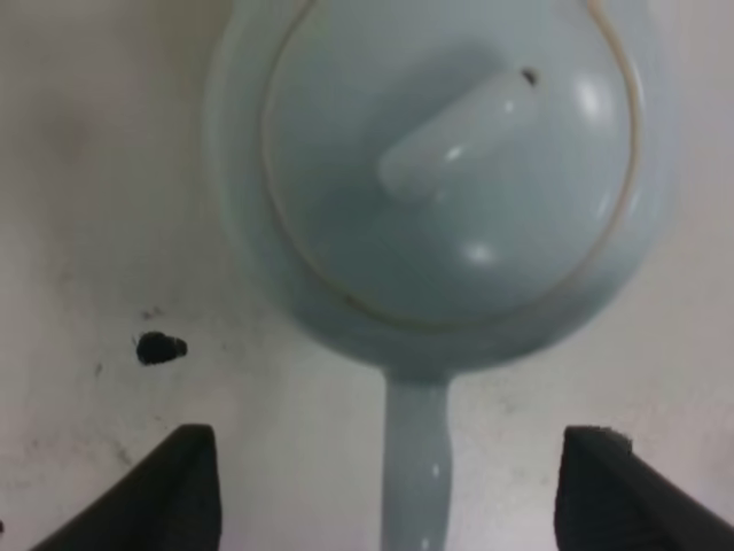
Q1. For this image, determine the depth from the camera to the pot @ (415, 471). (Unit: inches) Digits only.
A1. 6.8

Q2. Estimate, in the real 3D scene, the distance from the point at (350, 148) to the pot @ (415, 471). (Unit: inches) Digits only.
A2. 3.2

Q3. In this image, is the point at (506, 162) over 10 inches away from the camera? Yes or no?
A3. no

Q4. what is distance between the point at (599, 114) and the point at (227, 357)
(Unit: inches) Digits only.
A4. 4.1

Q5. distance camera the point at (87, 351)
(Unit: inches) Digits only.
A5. 6.6

